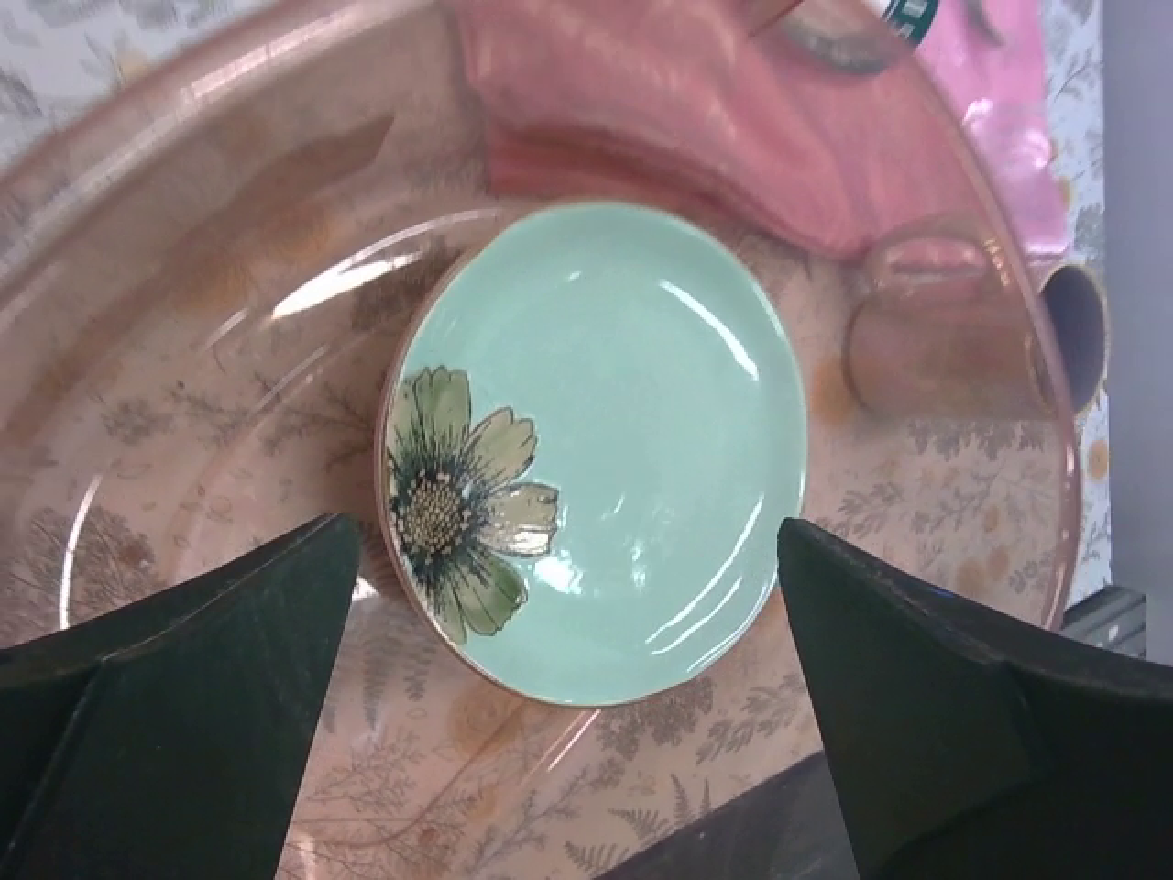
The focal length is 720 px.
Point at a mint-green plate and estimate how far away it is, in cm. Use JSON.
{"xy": [592, 466], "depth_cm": 29.1}
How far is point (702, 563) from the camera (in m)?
0.32
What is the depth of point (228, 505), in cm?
28.4
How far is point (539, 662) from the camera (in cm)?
27.2
